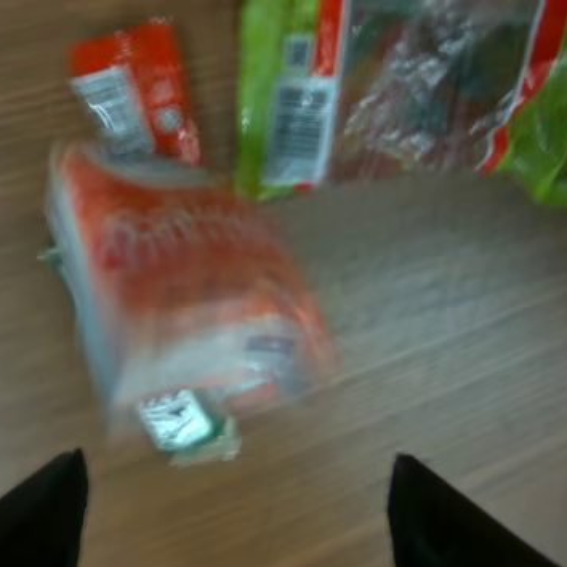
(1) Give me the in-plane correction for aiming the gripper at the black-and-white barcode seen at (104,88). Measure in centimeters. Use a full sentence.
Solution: To face the black-and-white barcode seen at (104,88) head-on, the hand should translate 4.6cm left and 5.9cm up.
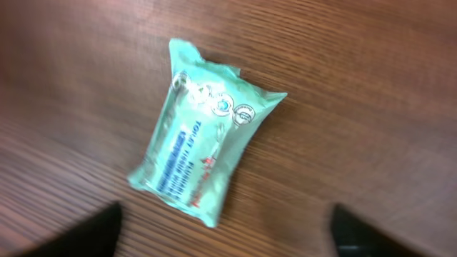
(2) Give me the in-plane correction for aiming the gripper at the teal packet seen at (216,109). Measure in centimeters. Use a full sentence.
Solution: To face the teal packet head-on, the hand should translate 0.6cm left and 2.2cm up.
